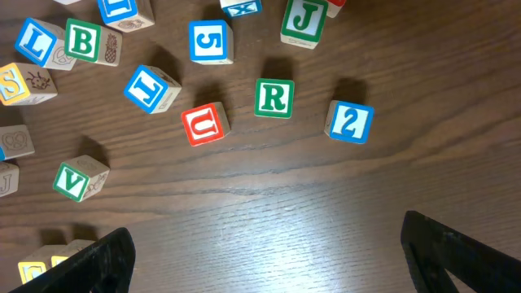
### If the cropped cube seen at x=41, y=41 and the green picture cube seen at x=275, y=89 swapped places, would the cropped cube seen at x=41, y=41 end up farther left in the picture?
no

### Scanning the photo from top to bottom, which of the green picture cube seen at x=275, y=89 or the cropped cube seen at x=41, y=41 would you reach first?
the cropped cube

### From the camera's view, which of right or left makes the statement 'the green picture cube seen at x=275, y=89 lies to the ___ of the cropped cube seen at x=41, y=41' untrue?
left

